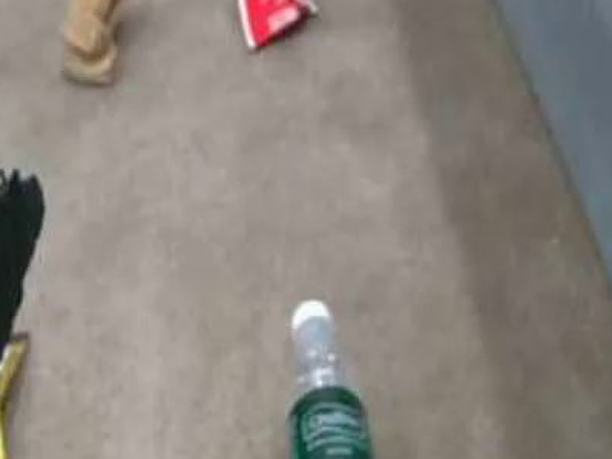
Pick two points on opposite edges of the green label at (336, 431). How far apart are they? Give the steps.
Physical size ≈ 5.2 cm
Opposite edges: (291, 440), (367, 426)
Size in pixels = √((367 - 291)² + (440 - 426)²) = 77 px
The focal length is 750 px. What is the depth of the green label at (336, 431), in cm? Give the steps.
Distance = focal length × physical size / size in pixels = 750 × 5.2 / 77 = 50.6 cm
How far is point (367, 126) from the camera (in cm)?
84.4
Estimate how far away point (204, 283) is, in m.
0.710
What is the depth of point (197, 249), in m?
0.744
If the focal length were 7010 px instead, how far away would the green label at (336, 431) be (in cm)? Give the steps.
Distance = focal length × physical size / size in pixels = 7010 × 5.2 / 77 = 473.4 cm
